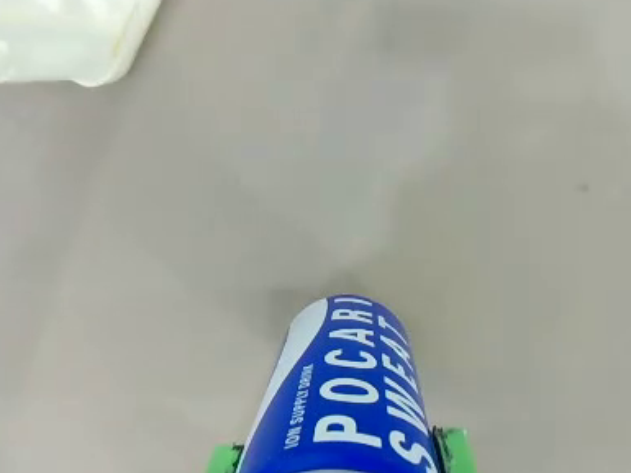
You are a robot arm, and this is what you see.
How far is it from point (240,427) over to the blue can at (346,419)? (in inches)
Around 6.5 inches, point to point.
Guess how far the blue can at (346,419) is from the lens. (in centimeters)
About 14.0 centimeters.
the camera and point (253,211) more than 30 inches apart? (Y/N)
N.
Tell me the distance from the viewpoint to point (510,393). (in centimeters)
24.1 centimeters or so.
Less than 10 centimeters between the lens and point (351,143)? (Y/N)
N.
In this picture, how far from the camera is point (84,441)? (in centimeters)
I'd say 32.9 centimeters.
